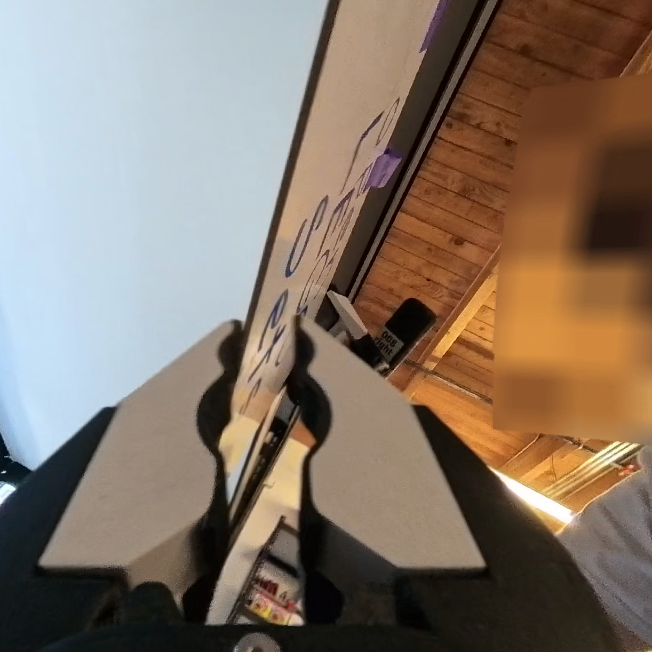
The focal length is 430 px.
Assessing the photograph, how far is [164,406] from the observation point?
0.297 ft

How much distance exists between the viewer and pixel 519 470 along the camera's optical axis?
13.326 ft

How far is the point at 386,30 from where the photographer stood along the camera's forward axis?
6.56 inches

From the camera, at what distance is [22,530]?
0.06 meters

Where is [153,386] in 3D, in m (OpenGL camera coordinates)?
(-0.041, -0.015, -0.096)

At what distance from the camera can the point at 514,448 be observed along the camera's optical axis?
416.3 cm

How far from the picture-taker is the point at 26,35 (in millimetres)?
368

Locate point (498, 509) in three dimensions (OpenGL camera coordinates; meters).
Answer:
(0.028, -0.031, -0.074)

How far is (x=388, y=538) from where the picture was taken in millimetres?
66

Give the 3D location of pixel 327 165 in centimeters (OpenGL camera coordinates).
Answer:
(-0.1, 5.9, -16.7)

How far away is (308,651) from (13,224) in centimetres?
62.5

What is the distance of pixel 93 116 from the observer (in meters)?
0.39

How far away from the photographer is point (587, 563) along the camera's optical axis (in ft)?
1.31
